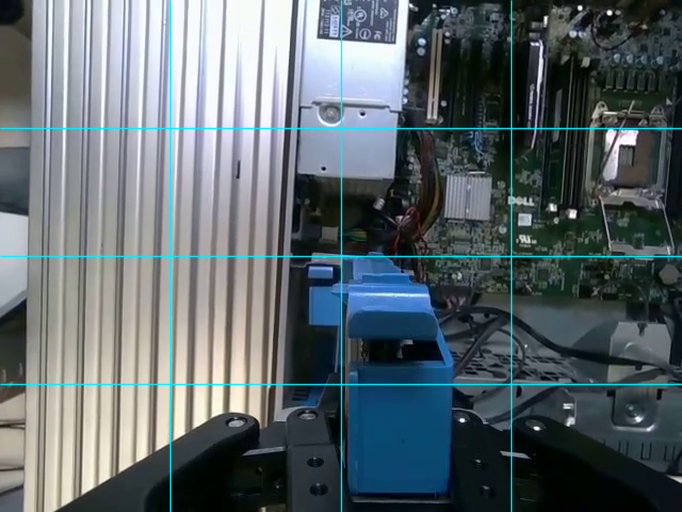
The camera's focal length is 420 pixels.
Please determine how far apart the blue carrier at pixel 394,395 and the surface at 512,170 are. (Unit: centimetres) 37.4 cm.
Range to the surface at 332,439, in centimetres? 10.0 cm.
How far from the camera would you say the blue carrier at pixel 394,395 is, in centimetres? 9.6 cm.
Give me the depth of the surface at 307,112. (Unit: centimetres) 26.8 cm.
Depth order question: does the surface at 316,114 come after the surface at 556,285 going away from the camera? No.
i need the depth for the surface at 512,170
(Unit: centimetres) 41.4 cm.
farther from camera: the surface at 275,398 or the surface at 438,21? The surface at 438,21.
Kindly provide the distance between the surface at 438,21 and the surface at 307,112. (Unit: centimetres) 22.0 cm.
